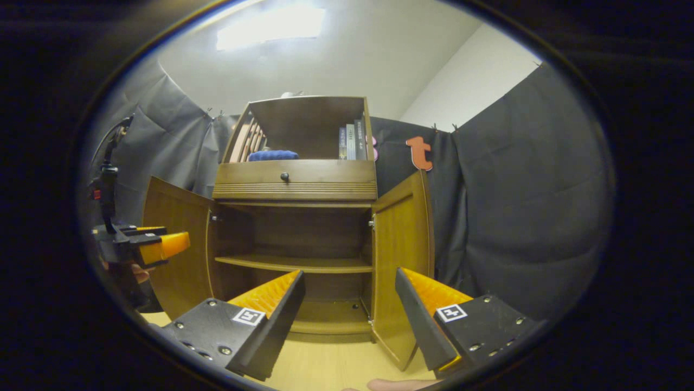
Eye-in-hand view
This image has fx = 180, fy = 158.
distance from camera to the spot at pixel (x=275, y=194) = 49 centimeters
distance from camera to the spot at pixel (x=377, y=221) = 48 centimeters
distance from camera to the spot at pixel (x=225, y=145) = 84 centimeters
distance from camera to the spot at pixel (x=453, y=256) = 82 centimeters
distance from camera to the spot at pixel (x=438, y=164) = 104 centimeters
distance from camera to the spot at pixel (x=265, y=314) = 7 centimeters
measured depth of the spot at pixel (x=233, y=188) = 48 centimeters
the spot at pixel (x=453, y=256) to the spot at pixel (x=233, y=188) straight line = 112 centimeters
